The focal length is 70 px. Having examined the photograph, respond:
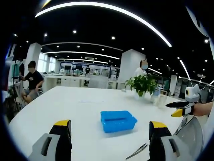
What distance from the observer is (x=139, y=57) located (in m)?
3.18

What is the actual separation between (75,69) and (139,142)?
5570 millimetres

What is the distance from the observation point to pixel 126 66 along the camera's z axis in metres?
3.37

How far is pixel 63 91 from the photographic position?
71.1cm

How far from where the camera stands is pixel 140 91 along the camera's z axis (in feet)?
2.53

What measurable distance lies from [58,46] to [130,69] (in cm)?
455.0

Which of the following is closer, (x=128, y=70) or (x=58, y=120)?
(x=58, y=120)

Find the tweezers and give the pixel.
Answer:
(137, 151)

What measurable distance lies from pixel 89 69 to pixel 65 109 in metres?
4.87

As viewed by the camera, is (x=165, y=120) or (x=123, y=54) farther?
(x=123, y=54)

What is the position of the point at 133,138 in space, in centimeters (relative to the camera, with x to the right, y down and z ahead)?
(10.2, 22.5, 24.0)

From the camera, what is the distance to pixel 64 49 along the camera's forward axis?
11.741 feet

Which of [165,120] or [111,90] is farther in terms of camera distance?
[111,90]

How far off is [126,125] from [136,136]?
0.07m

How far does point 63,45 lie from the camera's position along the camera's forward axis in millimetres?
2949

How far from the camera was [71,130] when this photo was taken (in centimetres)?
23.6

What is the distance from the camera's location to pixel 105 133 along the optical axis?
0.870 feet

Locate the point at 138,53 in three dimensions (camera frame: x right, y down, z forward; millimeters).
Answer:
(1468, -1752, 3139)
